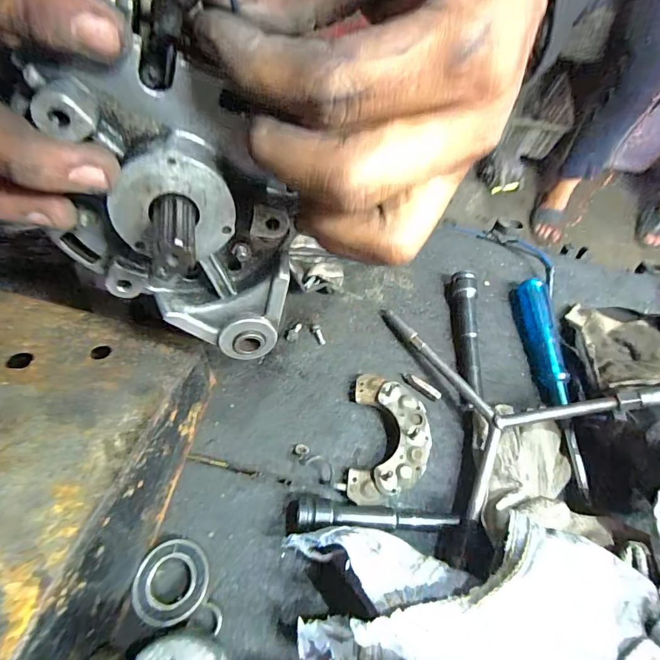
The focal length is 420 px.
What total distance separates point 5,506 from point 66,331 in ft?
0.360

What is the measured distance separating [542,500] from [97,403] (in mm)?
283

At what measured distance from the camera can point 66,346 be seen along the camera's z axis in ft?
0.841

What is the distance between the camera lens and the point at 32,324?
10.39 inches

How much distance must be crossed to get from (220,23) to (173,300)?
0.377 feet

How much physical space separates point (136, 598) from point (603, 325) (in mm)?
436

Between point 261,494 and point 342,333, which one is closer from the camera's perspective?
point 261,494

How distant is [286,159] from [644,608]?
300mm

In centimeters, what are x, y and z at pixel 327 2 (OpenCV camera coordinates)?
(-0.1, -10.1, 13.2)

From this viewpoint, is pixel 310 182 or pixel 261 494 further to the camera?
pixel 261 494

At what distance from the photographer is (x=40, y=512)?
0.620ft

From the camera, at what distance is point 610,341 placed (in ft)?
1.298

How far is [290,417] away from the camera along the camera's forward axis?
1.085 ft

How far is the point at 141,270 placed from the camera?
0.174m

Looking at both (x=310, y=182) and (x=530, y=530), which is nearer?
(x=310, y=182)

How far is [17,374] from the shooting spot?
0.782ft

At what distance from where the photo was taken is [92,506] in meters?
0.194

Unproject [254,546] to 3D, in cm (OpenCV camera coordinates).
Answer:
(-5.1, 14.6, 28.7)

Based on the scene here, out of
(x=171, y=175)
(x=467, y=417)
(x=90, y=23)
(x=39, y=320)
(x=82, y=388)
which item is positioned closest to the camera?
(x=90, y=23)

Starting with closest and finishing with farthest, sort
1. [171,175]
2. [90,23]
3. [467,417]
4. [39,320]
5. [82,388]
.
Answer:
[90,23] → [171,175] → [82,388] → [39,320] → [467,417]

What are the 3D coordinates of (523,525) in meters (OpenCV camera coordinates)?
(0.110, 0.111, 0.240)

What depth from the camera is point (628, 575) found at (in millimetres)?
238

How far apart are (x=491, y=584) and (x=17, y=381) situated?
277mm
